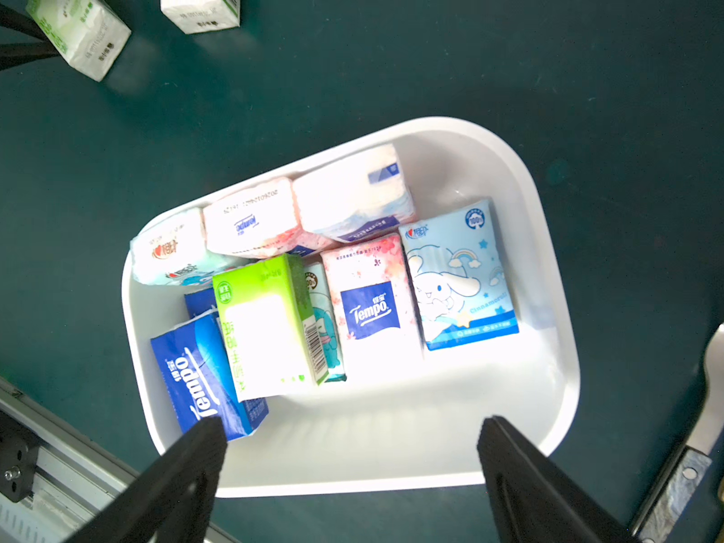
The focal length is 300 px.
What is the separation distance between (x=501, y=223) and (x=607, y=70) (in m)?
0.113

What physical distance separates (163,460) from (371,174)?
0.408 ft

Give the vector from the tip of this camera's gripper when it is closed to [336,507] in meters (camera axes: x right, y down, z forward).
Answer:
(-0.018, 0.121, 0.143)

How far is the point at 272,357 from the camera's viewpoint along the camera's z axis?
6.82 inches

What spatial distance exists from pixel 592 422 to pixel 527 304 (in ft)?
0.316

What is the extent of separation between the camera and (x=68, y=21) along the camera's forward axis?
0.760 ft

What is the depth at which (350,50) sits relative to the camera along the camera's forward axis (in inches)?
8.74

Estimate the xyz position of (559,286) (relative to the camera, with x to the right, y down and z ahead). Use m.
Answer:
(0.087, 0.006, 0.143)

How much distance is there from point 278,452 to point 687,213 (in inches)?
11.23

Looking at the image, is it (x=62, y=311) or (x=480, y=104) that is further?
(x=62, y=311)

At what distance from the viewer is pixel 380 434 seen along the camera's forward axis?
7.93 inches

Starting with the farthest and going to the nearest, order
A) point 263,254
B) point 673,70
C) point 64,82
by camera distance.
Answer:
point 64,82
point 673,70
point 263,254

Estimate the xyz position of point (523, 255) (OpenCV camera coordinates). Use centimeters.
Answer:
(8.1, -0.7, 16.1)

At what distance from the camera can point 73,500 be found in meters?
0.297

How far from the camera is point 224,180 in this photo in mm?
245

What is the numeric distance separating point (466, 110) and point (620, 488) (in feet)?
0.796

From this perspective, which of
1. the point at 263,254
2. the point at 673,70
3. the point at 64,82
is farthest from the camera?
the point at 64,82

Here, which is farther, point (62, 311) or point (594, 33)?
point (62, 311)

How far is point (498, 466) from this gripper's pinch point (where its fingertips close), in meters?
0.042

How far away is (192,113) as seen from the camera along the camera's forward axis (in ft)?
0.814

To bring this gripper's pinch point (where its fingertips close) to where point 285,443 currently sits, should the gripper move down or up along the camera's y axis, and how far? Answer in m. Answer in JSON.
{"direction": "down", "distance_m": 0.063}

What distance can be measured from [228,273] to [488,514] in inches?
9.07

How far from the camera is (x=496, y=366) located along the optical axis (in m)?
0.206

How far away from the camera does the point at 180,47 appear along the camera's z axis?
24.8 centimetres

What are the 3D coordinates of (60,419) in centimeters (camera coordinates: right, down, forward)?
(-31.0, 14.2, 29.0)

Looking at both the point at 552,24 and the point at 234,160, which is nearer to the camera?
the point at 552,24

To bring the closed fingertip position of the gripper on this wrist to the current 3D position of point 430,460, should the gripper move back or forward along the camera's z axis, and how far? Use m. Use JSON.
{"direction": "forward", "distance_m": 0.078}
